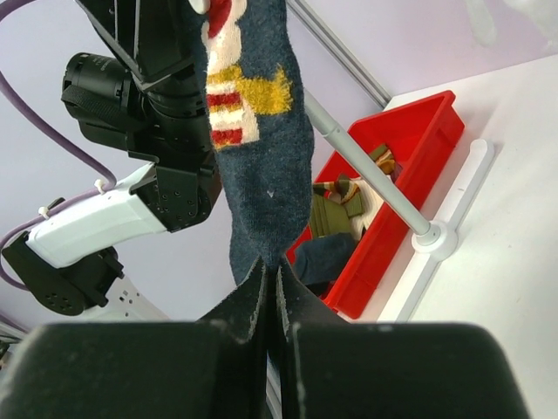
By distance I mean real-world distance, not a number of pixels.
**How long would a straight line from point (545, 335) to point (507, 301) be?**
About 2.0 in, straight-line.

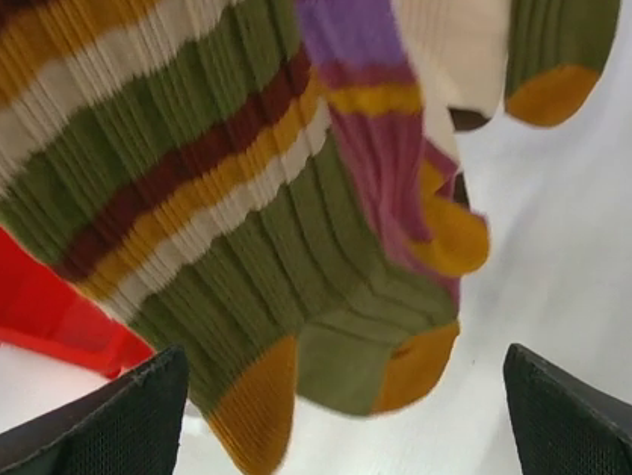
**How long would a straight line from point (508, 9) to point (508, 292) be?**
About 7.8 in, straight-line.

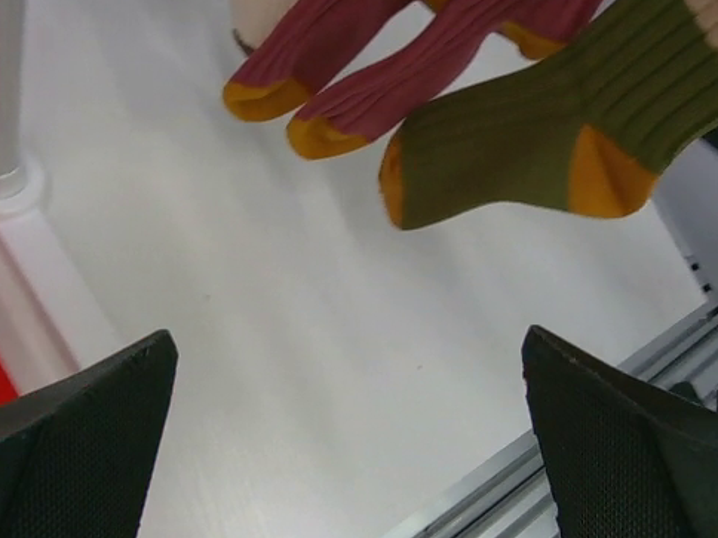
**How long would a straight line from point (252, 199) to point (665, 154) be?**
About 11.6 in, straight-line.

